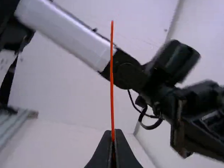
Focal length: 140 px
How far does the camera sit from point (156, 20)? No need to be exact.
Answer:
84 cm
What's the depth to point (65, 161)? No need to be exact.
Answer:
54 cm
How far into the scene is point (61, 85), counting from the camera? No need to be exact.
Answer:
79 cm
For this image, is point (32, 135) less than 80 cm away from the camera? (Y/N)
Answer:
Y
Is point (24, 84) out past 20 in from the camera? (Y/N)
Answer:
Y
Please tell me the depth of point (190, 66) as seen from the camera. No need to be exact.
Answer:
24 cm
